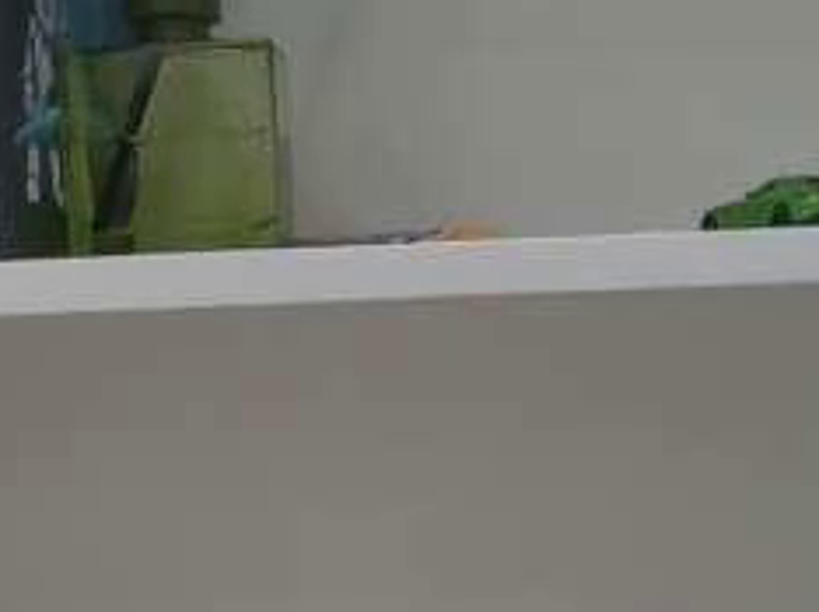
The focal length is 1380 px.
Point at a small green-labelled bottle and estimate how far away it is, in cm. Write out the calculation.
Location: (169, 127)
Edge pixels: (68, 115), (278, 108)
Span in the image = √((278 - 68)² + (115 - 108)²) = 210 px
True span ≈ 8.7 cm
Depth = focal length · true span / span in the image = 1380 · 8.7 / 210 = 57.2 cm
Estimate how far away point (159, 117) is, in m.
0.566
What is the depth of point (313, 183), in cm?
68.8
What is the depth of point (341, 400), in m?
0.705
